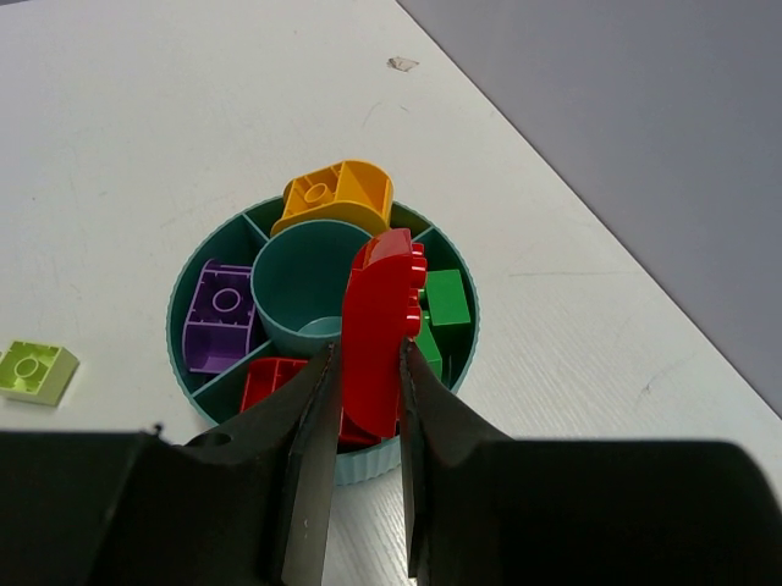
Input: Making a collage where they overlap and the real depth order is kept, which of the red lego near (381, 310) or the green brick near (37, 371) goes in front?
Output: the red lego
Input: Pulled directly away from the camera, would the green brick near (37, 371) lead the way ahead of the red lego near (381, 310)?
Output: yes
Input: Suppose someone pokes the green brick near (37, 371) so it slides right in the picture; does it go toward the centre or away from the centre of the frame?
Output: toward the centre
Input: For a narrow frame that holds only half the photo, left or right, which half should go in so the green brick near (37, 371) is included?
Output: left
